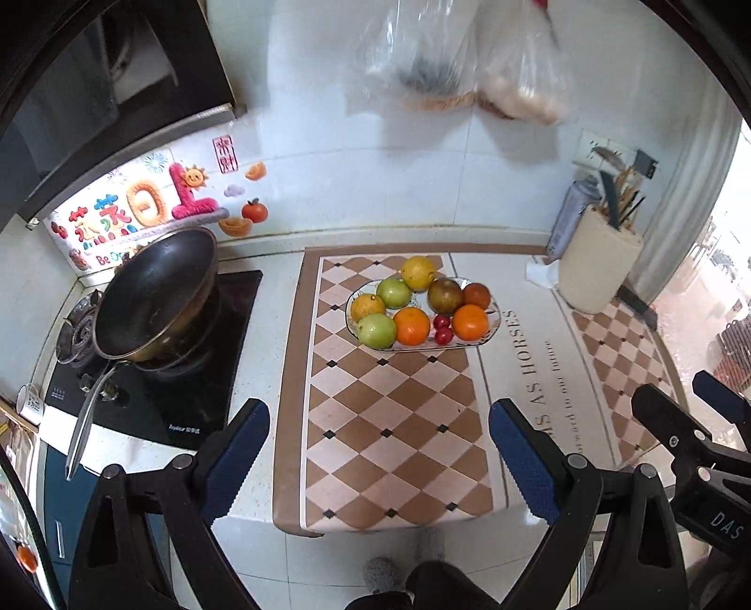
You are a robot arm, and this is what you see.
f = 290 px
Measured side to side, is the green fruit near column 376, row 329 larger than 10 centimeters? no
Depth reading at the lemon near column 418, row 272? 49.0 centimeters
Edge to edge, how wide is the lemon near column 418, row 272? 5.9 centimeters
i need the depth for the green fruit near column 376, row 329 43.0 centimeters
How far is the lemon near column 418, row 272 away from the black stove near column 173, row 405? 50.8 centimeters
